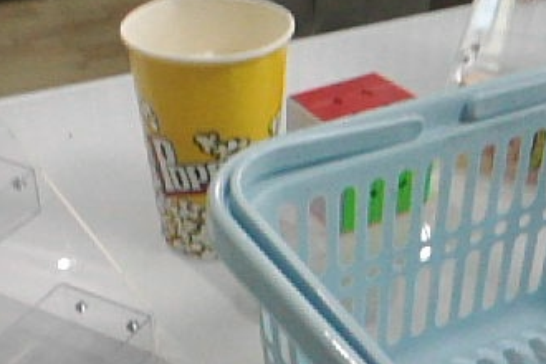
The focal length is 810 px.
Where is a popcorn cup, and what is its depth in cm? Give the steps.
Pixel: (205, 116)
Endpoints: (145, 134), (284, 105)
Span in the image = sqrt((284 - 145)^2 + (134 - 105)^2) = 142 px
True span: about 10.1 cm
Depth = focal length * true span / span in the image = 810 * 10.1 / 142 = 57.6 cm
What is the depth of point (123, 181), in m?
0.736
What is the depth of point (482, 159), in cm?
48.3
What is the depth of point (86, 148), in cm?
78.3
